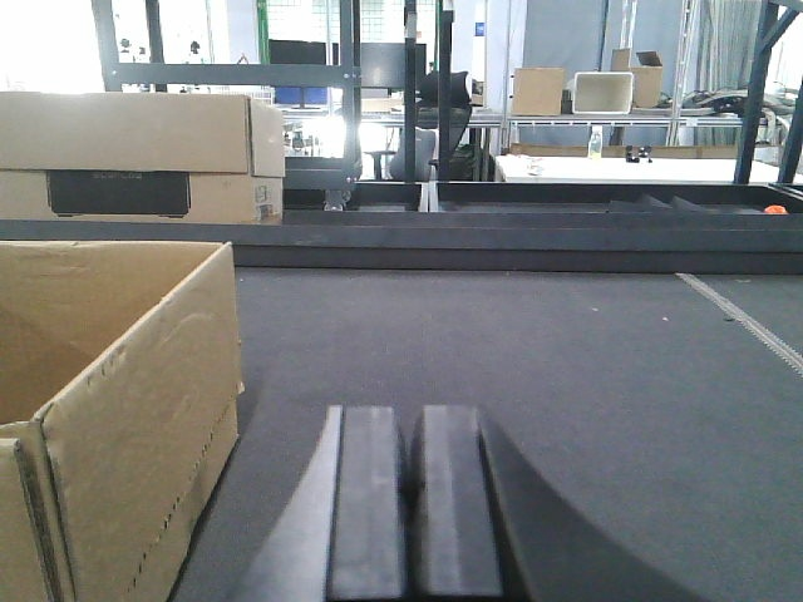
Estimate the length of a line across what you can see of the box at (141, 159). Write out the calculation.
Real span ≈ 22.2 cm
Edges: (141, 220), (142, 93)
Span in the image = √((142 − 141)² + (220 − 93)²) = 127 px
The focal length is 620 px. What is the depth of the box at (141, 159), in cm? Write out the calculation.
Depth = focal length × real span ÷ span in the image = 620 × 22.2 ÷ 127 = 108.4 cm
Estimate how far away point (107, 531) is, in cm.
32.0
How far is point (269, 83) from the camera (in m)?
1.629
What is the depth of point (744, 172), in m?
2.167
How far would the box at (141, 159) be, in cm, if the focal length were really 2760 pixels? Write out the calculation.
Depth = focal length × real span ÷ span in the image = 2760 × 22.2 ÷ 127 = 482.5 cm
